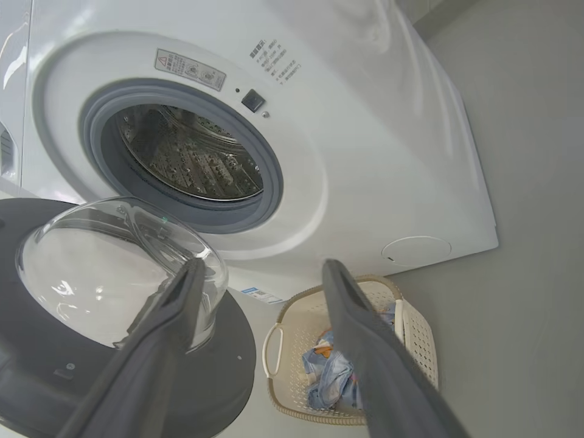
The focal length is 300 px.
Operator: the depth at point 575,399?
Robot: I'd say 14.7 in.
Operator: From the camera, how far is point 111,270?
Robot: Its depth is about 13.0 in.
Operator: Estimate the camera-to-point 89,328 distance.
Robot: 11.0 in, roughly.
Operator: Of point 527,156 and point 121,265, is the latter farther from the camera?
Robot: No.
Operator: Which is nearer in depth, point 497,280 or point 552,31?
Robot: It's point 497,280.
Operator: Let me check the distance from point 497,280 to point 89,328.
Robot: Roughly 23.2 in in a straight line.
